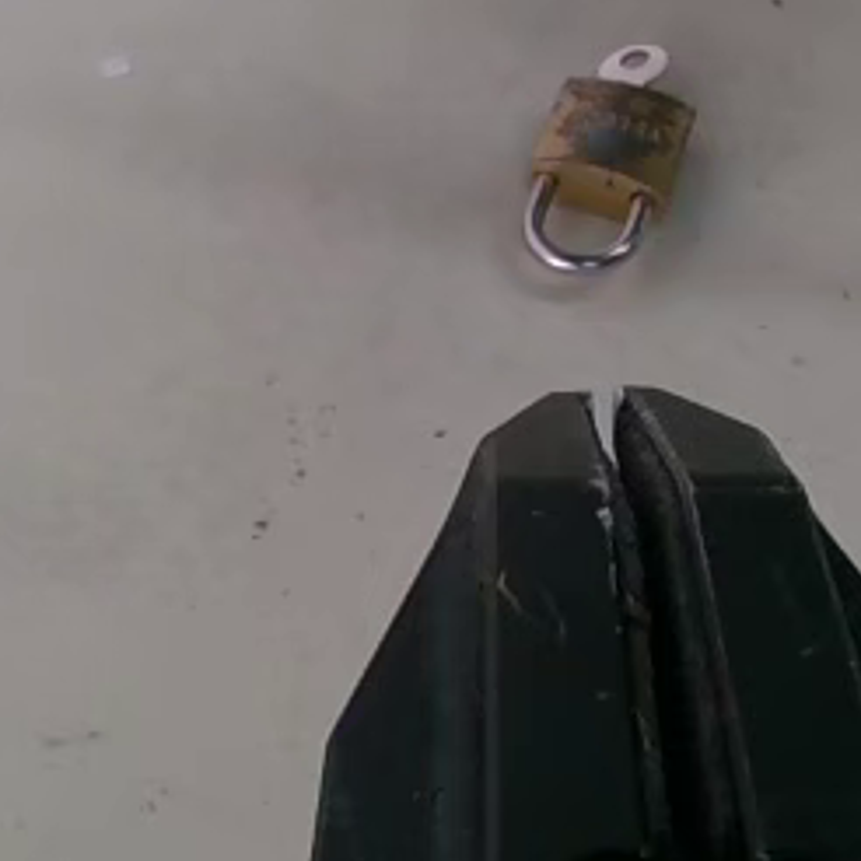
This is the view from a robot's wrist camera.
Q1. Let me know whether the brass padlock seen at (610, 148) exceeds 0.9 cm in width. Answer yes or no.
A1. yes

